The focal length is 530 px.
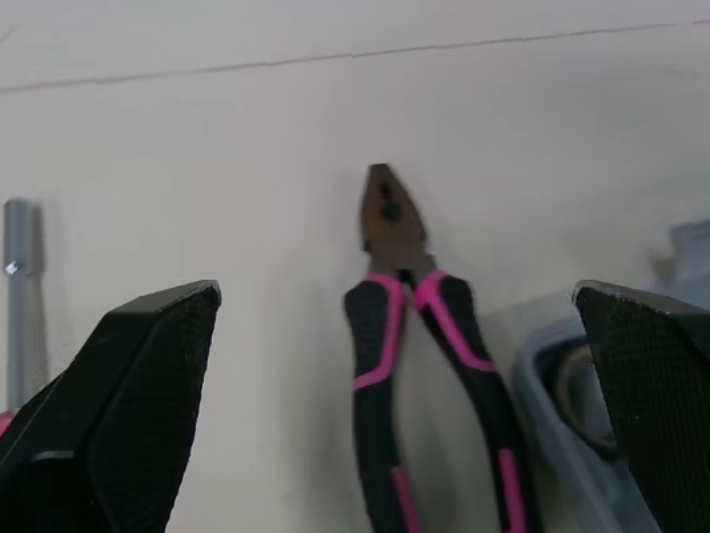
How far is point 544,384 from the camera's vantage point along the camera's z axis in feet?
0.591

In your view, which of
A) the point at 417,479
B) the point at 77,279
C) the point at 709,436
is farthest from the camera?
the point at 77,279

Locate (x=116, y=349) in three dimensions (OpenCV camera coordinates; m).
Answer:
(-0.031, 0.011, 0.068)

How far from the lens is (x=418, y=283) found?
19.6 centimetres

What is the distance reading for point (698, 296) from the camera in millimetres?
212

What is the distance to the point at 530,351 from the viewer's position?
0.182m

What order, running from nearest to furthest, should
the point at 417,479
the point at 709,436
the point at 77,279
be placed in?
the point at 709,436, the point at 417,479, the point at 77,279

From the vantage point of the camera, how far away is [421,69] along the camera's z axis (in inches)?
11.59

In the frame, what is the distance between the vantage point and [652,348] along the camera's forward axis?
3.07 inches

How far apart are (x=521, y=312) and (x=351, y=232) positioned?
3.02 inches

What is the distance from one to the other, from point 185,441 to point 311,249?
13.6 centimetres

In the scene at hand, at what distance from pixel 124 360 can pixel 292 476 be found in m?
0.114

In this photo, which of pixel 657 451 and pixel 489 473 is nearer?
pixel 657 451

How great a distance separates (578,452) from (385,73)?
21.5 centimetres

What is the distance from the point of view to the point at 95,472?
2.27 inches

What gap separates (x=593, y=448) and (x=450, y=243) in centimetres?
9.6

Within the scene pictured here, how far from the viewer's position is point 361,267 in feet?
0.693

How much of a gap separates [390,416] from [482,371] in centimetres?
3.6

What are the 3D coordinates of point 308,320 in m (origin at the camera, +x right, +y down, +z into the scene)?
(-0.018, 0.020, 0.196)

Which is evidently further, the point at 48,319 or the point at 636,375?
the point at 48,319

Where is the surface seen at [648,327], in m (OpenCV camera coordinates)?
(0.045, 0.009, 0.079)

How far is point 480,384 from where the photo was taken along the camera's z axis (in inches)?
6.99
